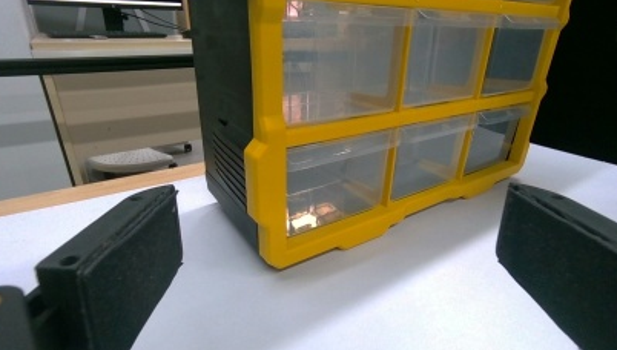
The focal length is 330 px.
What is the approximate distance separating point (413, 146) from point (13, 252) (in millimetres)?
382

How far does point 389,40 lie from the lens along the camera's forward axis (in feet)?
0.87

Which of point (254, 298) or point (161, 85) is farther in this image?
point (161, 85)

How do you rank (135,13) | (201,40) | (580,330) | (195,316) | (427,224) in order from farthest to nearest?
(135,13) > (427,224) > (201,40) > (195,316) > (580,330)

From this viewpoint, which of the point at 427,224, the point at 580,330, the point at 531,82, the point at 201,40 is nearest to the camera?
the point at 580,330

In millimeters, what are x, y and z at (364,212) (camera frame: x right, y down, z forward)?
(54, 36, 322)

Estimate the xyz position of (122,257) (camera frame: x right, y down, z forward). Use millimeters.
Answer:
(-38, 17, 66)

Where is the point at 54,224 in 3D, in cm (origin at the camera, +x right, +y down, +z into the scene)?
(-25.6, 5.0, 32.8)

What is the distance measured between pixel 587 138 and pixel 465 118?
936 mm

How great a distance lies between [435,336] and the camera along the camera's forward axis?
0.737 ft

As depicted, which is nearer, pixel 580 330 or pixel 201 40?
pixel 580 330

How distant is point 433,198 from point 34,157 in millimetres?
1337

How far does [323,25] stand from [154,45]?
126.2 cm

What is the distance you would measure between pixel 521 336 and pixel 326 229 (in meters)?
0.16

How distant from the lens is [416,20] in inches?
10.28

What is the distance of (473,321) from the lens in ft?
0.78

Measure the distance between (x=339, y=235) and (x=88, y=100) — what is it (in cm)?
125.9

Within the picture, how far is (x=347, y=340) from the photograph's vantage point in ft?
0.72

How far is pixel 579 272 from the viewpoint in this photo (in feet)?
0.23

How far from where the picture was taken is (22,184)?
1138mm

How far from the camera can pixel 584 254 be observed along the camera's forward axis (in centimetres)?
7.0

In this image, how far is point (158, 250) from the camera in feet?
0.27

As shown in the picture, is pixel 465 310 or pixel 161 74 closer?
pixel 465 310
